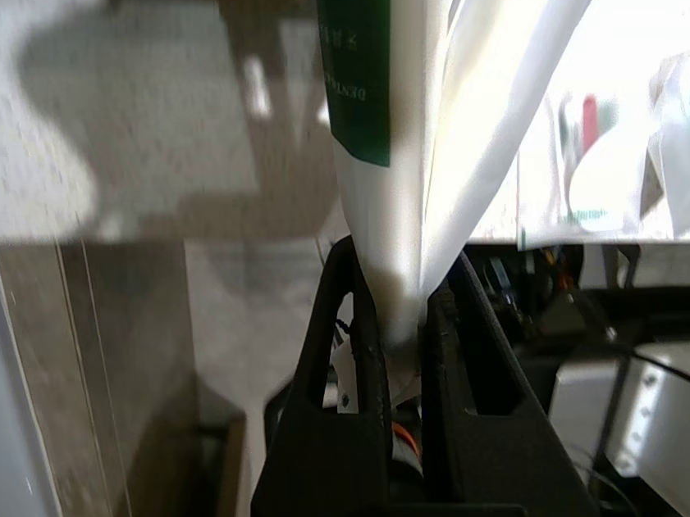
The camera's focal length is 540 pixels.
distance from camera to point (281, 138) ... 269 millimeters
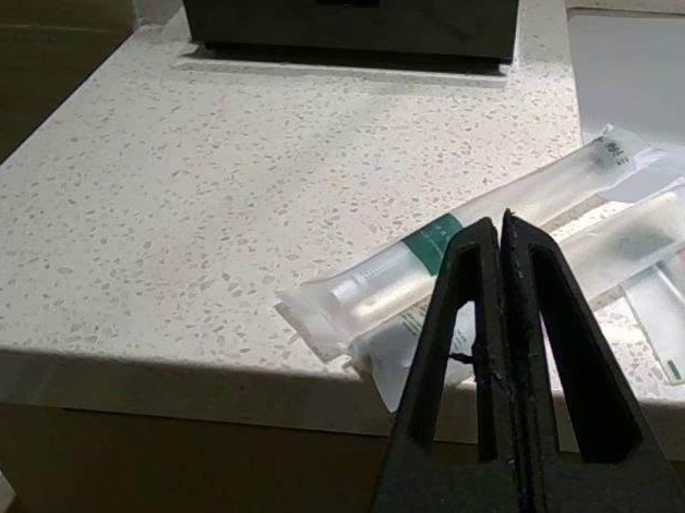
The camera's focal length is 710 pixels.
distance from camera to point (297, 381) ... 294 millimeters
